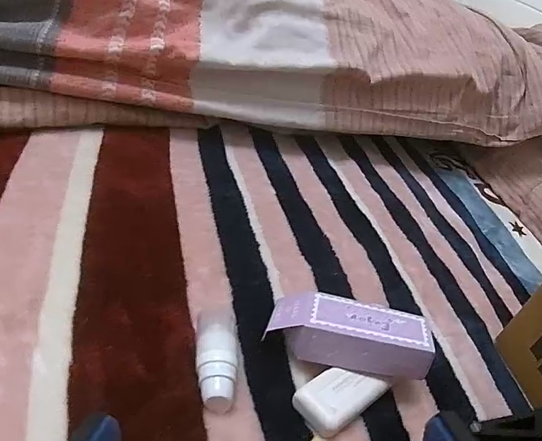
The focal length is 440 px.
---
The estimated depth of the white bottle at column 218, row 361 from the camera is 9.1 inches.
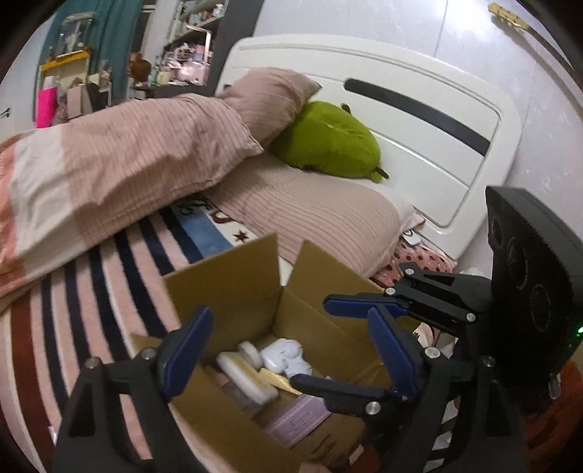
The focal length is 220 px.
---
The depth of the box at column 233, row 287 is 8.4 inches.
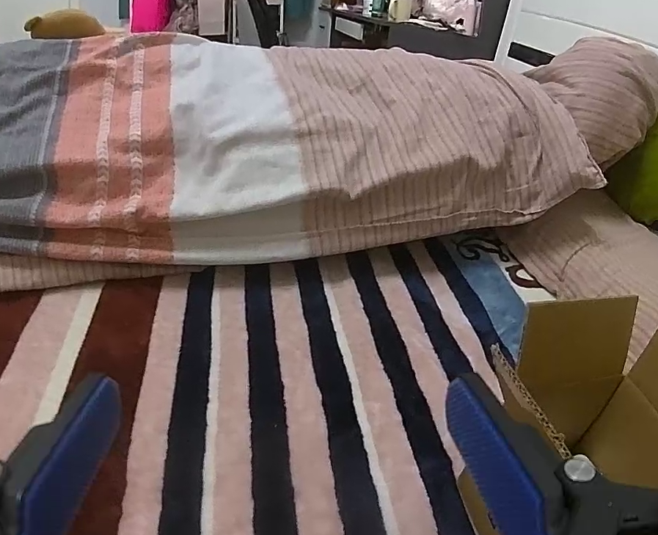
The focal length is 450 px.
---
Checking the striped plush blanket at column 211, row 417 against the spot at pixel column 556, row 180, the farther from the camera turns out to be the spot at pixel column 556, row 180.
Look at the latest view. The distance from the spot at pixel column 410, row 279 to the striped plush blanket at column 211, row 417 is 13.0 inches.
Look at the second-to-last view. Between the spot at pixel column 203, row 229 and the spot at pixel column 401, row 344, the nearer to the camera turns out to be the spot at pixel column 401, row 344.
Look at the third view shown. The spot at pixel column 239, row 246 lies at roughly 21.1 inches from the camera.
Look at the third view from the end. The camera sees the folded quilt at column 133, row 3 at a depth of 16.4 inches.
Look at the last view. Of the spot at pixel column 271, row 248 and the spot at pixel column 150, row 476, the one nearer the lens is the spot at pixel column 150, row 476.
